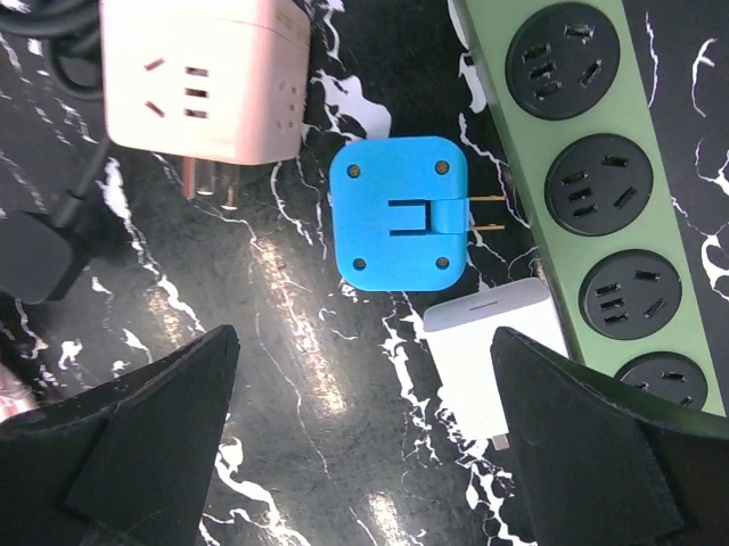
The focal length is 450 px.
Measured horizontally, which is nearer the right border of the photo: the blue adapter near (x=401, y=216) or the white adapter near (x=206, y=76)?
The blue adapter.

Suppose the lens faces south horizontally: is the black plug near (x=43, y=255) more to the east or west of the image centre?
East.

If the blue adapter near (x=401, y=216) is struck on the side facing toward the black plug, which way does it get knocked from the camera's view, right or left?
Right.

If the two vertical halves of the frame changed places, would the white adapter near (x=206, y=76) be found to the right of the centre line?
Yes.

